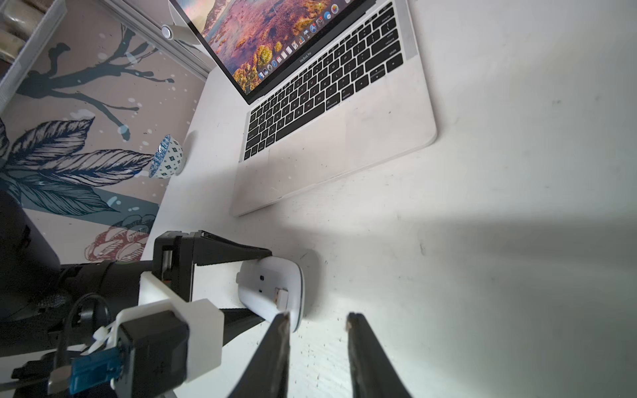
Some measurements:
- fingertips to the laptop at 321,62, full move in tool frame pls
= right 0.1 cm, up 10.6 cm, forward 30.8 cm
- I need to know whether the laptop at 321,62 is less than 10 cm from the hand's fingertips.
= nope
